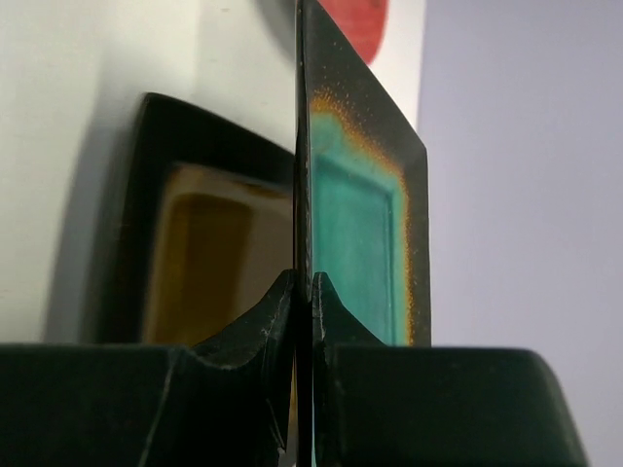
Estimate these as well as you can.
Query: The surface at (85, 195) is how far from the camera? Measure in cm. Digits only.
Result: 13.6
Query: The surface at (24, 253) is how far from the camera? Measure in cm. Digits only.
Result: 12.0
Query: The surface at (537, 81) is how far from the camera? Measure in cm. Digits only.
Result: 57.1
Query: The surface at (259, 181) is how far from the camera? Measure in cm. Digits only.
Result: 20.8
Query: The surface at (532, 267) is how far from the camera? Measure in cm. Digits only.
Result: 54.7
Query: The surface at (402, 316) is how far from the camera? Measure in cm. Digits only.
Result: 25.4
